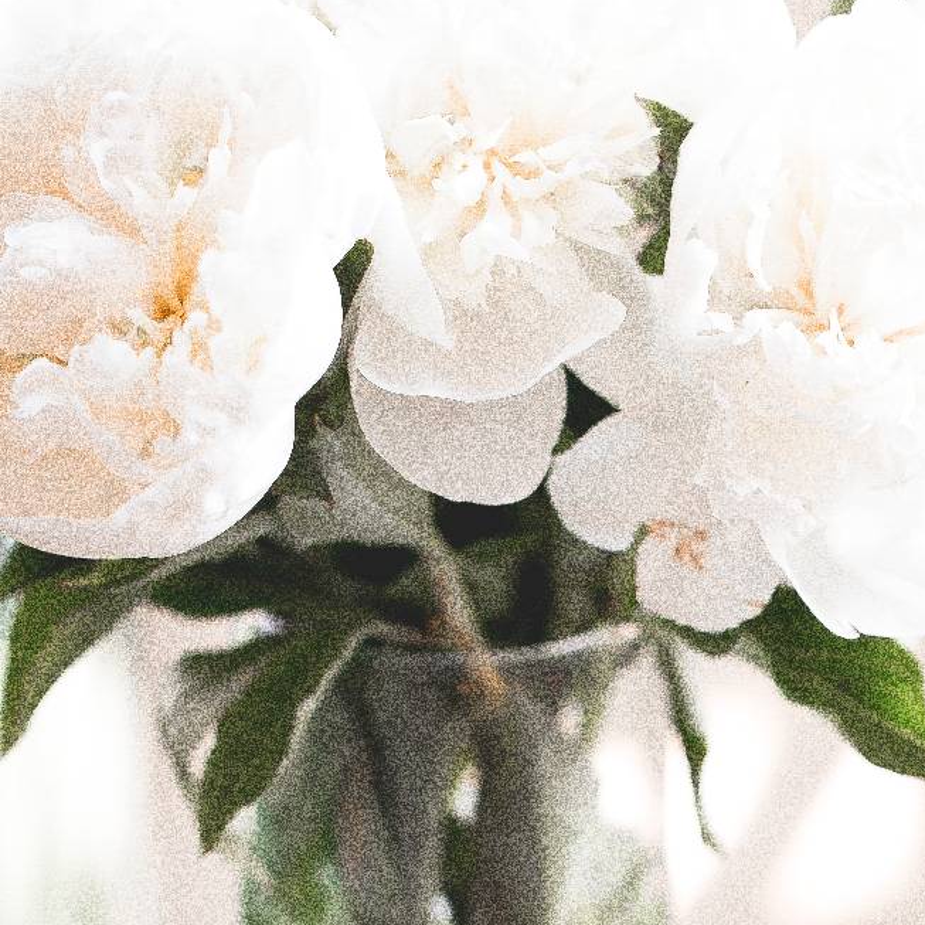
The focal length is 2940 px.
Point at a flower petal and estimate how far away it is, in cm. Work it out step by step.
Pixel: (487, 336)
Edge pixels: (356, 370), (621, 305)
Size in the image = sqrt((621 - 356)**2 + (370 - 305)**2) = 273 px
True size ~ 5.9 cm
Depth = focal length * true size / size in the image = 2940 * 5.9 / 273 = 63.5 cm
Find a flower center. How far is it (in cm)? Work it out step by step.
Pixel: (517, 186)
Edge pixels: (408, 206), (653, 155)
Size in the image = sqrt((653 - 408)**2 + (206 - 155)**2) = 250 px
True size ~ 5.3 cm
Depth = focal length * true size / size in the image = 2940 * 5.3 / 250 = 62.3 cm
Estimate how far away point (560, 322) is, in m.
0.639
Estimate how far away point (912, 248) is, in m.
0.615
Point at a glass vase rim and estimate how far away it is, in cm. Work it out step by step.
Pixel: (516, 653)
Edge pixels: (366, 653), (640, 639)
Size in the image = sqrt((640 - 366)**2 + (653 - 639)**2) = 274 px
True size ~ 7.1 cm
Depth = focal length * true size / size in the image = 2940 * 7.1 / 274 = 76.2 cm
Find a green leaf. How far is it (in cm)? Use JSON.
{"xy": [860, 693], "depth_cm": 72.3}
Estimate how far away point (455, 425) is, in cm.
65.6
